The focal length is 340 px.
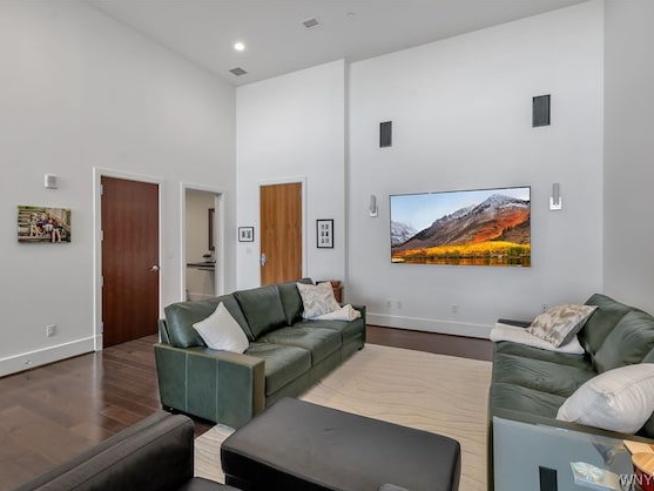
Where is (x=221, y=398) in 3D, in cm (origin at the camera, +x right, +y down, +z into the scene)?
(-75, 108, 240)

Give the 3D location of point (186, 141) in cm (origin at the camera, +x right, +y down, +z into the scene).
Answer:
(-228, -168, 547)

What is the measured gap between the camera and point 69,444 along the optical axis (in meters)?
2.24

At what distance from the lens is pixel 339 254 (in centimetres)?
555

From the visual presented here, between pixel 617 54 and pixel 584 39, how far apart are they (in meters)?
0.69

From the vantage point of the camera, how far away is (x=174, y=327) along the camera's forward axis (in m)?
2.65

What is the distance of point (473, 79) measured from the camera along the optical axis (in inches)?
191

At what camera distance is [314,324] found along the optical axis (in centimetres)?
373

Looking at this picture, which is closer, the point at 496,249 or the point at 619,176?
the point at 619,176

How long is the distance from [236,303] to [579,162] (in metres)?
4.38

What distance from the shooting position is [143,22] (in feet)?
14.7

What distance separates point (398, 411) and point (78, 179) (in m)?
4.30

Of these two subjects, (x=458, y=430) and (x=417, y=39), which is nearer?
(x=458, y=430)

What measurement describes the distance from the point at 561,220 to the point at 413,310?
2.23 metres

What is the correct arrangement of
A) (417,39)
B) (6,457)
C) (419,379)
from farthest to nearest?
(417,39), (419,379), (6,457)

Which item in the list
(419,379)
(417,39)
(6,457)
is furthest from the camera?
(417,39)

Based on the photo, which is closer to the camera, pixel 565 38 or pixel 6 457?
pixel 6 457

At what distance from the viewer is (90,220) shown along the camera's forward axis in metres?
4.14

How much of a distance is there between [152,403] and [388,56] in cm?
549

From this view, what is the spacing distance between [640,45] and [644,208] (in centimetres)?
147

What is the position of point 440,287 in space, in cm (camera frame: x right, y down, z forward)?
(164, 61, 506)

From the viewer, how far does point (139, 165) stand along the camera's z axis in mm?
4728

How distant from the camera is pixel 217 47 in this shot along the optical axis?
201 inches
